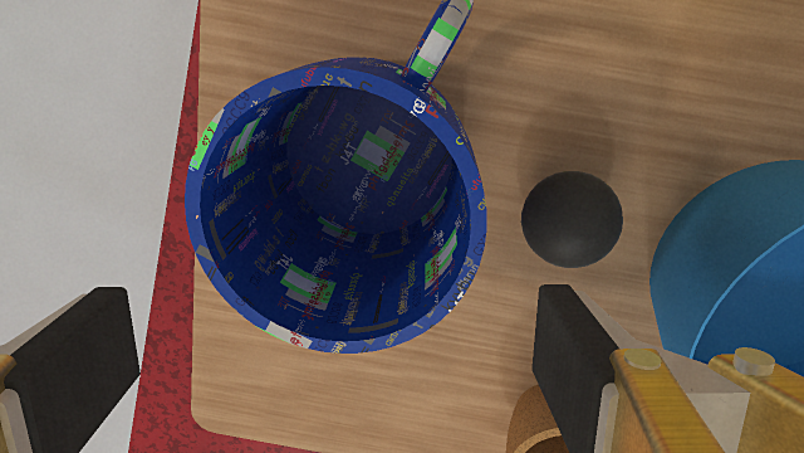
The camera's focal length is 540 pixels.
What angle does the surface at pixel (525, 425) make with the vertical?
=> 6 deg
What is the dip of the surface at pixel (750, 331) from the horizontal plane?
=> 0 deg
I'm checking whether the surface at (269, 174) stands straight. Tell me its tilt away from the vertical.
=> 5 deg
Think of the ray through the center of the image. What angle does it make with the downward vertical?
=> 22 deg
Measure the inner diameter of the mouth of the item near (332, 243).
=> 8.7 cm
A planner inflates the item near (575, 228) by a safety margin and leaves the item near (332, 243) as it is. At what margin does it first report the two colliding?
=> 2.7 cm
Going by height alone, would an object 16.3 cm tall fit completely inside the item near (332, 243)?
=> no
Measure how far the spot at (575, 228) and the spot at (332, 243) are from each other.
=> 10.9 cm
